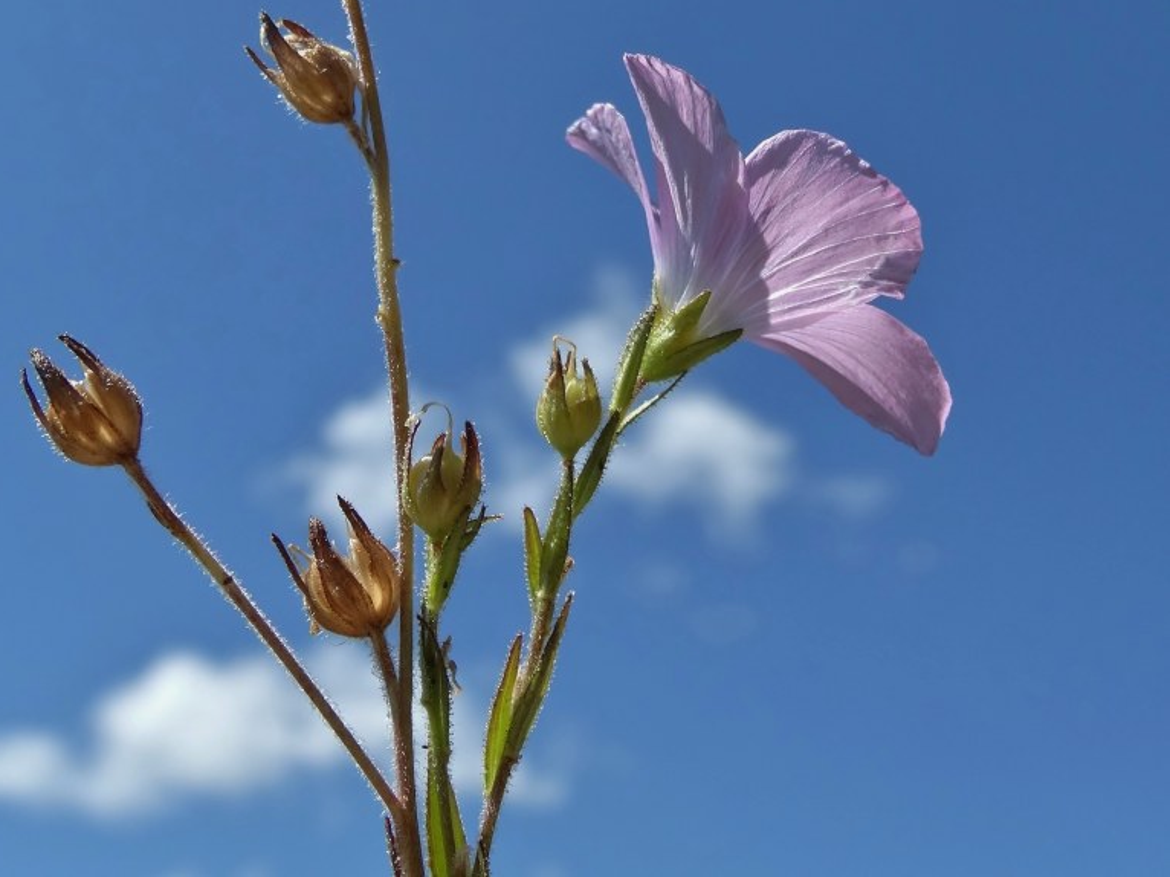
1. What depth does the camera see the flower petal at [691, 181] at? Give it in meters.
~0.14 meters.
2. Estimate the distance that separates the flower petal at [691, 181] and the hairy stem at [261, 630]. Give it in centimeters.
~4 centimeters.
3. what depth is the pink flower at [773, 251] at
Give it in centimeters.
~14 centimeters.
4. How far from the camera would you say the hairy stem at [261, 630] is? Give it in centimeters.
~12 centimeters.
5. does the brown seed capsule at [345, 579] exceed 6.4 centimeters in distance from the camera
Yes.
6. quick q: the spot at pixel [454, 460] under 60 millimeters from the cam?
No.
